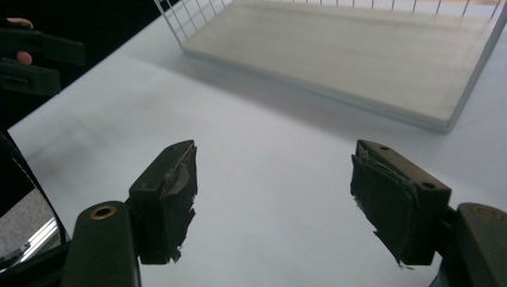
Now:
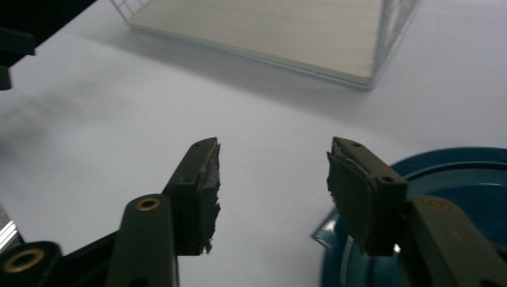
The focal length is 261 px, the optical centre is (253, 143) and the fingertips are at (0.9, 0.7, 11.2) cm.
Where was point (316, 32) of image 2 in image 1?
[383, 68]
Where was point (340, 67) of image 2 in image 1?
[413, 107]
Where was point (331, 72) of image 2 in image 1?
[403, 111]
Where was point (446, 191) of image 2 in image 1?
out of view
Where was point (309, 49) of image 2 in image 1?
[376, 86]
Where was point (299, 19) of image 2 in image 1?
[364, 54]
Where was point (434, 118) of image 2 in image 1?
out of view
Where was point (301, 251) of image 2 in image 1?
out of view
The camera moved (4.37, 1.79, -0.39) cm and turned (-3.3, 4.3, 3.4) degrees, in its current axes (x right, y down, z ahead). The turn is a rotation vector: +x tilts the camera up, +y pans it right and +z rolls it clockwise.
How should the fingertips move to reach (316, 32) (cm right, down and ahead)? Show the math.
Same point in image 1: (383, 68)
Lens distortion: small
With the camera's turn undone = (383, 68) rotated by (3.3, -4.3, -3.4) degrees = (357, 47)
Parallax in x = 357 - 316 = 41 px
Pixels from centre = 357 - 253 = 104 px
Depth = (focal length * move right - pixels from centre * move ahead) / parallax = (261 * 4.37 - 104 * (-0.39)) / 41 = (1140.57 - (-40.56)) / 41 = 1181.13 / 41 = 28.8 cm
Right of the camera = (x - centre x) * depth / focal length = (316 - 253) * 28.8 / 261 = 7.0 cm
Down from the camera = (y - centre y) * depth / focal length = (32 - 143) * 28.8 / 261 = -12.2 cm
Offset = (right, down, depth) - fingertips = (7.0, -12.2, 28.8) - (0.9, 0.7, 11.2) = (6.1, -12.9, 17.6) cm
Between the fingers? no
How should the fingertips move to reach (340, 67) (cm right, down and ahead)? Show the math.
Same point in image 1: (413, 107)
Lens distortion: small
With the camera's turn undone = (413, 107) rotated by (3.3, -4.3, -3.4) degrees = (386, 85)
Parallax in x = 386 - 340 = 46 px
Pixels from centre = 386 - 253 = 133 px
Depth = (focal length * move right - pixels from centre * move ahead) / parallax = (261 * 4.37 - 133 * (-0.39)) / 46 = (1140.57 - (-51.87)) / 46 = 1192.44 / 46 = 25.9 cm
Right of the camera = (x - centre x) * depth / focal length = (340 - 253) * 25.9 / 261 = 8.6 cm
Down from the camera = (y - centre y) * depth / focal length = (67 - 143) * 25.9 / 261 = -7.5 cm
Offset = (right, down, depth) - fingertips = (8.6, -7.5, 25.9) - (0.9, 0.7, 11.2) = (7.7, -8.2, 14.7) cm
Between the fingers? no
